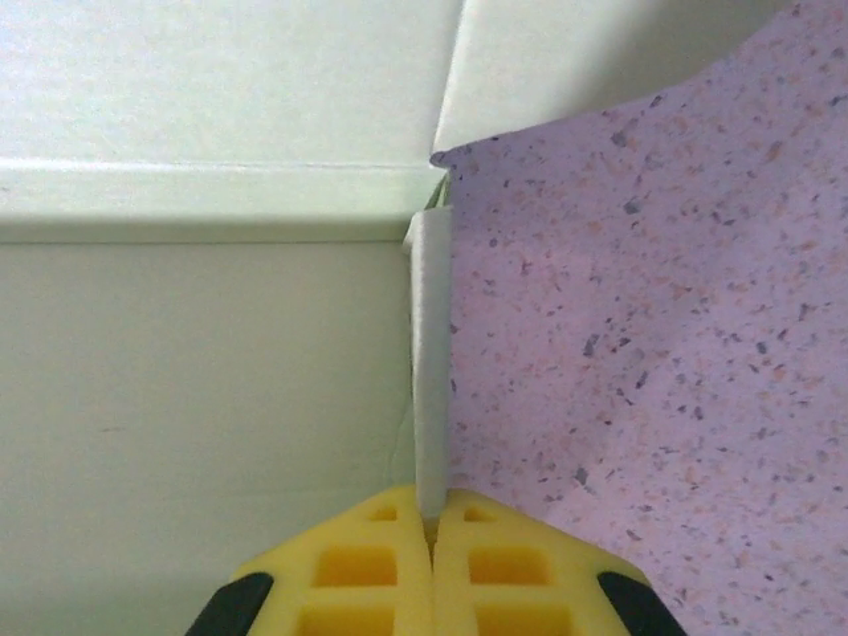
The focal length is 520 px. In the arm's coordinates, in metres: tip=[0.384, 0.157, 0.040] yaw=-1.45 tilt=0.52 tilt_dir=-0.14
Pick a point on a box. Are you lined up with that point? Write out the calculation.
Box: pixel (199, 453)
Going straight down, the gripper lands at: (417, 479)
Gap right in the image ≈ -0.047 m
Gap up in the image ≈ 0.008 m
Image right, in the arm's axes = (cos(yaw), sin(yaw)) = (cos(-1.45), sin(-1.45)) = (0.121, -0.993)
Image up, in the arm's axes = (-sin(yaw), cos(yaw)) = (0.993, 0.121)
Move = gap right * image right + gap up * image up = -0.047 * (0.121, -0.993) + 0.008 * (0.993, 0.121) = (0.002, 0.048) m
Goal = tip + move = (0.384, 0.157) + (0.002, 0.048) = (0.386, 0.205) m
Length of the move = sqrt(0.002^2 + 0.048^2) = 0.048 m
Lined up (within 0.02 m)? 0.048 >= 0.02, so no
